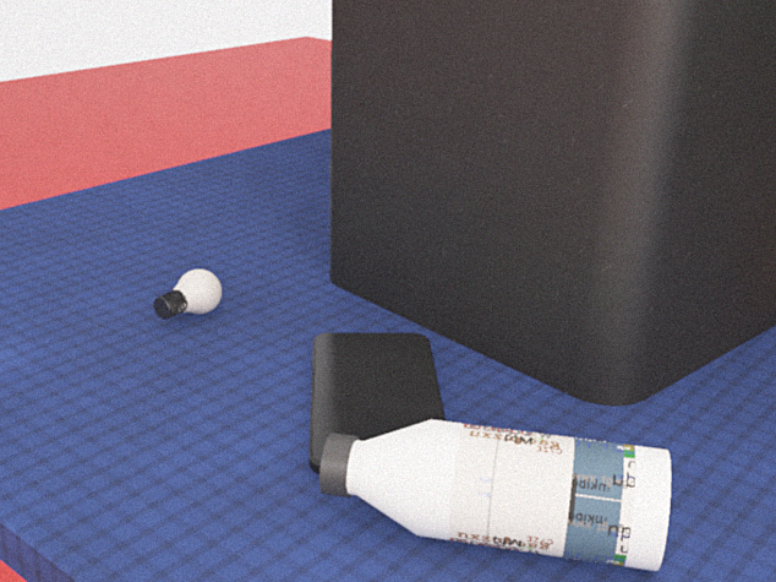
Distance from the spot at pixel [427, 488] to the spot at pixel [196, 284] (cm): 30
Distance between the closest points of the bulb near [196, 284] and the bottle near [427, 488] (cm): 22
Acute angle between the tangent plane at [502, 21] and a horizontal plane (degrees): 90
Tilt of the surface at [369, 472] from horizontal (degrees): 64
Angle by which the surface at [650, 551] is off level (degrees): 80
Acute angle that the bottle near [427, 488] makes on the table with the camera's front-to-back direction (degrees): 79
